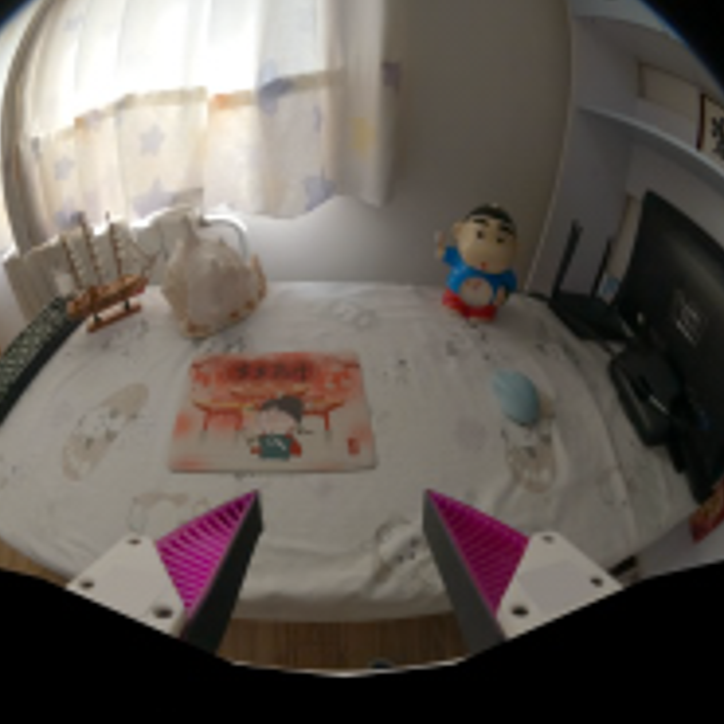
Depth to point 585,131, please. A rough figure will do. The camera is 57cm from point 585,131.
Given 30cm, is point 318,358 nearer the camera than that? no
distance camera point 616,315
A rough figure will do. It's 68cm away.
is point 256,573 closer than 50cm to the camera yes
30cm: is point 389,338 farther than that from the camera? yes
